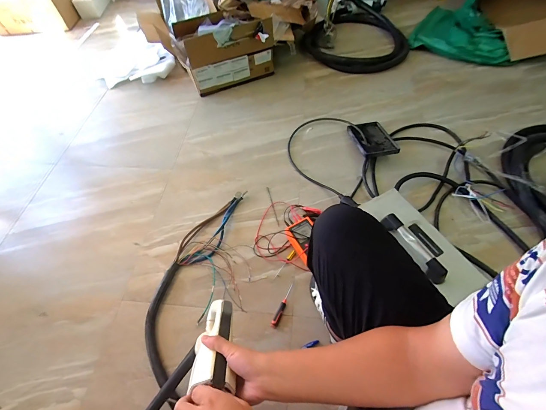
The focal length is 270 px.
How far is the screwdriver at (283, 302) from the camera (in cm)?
92.2
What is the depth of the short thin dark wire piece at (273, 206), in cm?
115.8
